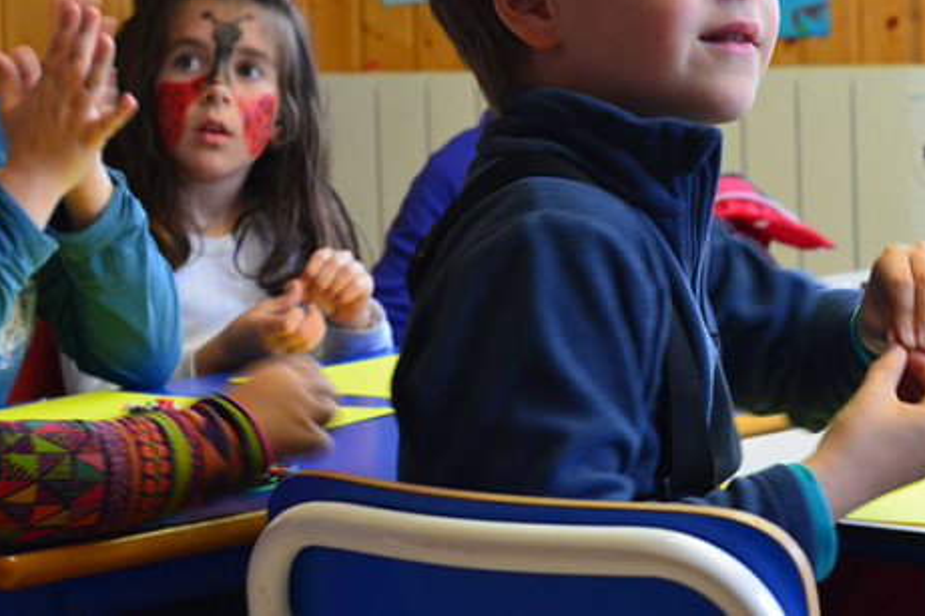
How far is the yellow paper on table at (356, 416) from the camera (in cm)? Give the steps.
Edge pixels: (327, 425), (392, 409)
Actual size ≈ 6.9 cm
Apparent size = √((392 - 327)² + (425 - 409)²) = 67 px
Focal length ≈ 2920 px
Depth = focal length · actual size / apparent size = 2920 · 6.9 / 67 = 300.7 cm
